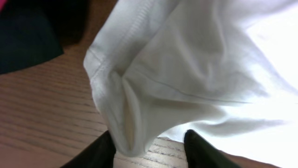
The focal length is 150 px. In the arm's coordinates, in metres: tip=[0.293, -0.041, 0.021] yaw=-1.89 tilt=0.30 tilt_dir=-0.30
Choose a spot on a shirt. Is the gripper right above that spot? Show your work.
Shirt: pixel (128, 126)
Going straight down, the gripper lands at: (148, 123)
Offset right in the picture ~ -0.015 m
Offset up in the picture ~ -0.001 m
Picture right, in the arm's axes = (cos(yaw), sin(yaw)) = (cos(-1.89), sin(-1.89)) = (-0.314, -0.949)
Picture up, in the arm's axes = (-sin(yaw), cos(yaw)) = (0.949, -0.314)
Move = offset right * picture right + offset up * picture up = -0.015 * (-0.314, -0.949) + (-0.001) * (0.949, -0.314) = (0.004, 0.015) m
Goal = tip + move = (0.293, -0.041) + (0.004, 0.015) = (0.297, -0.026) m
Distance to move = sqrt(0.004**2 + 0.015**2) = 0.016 m
Lined up (within 0.02 m)? 0.016 < 0.02, so yes
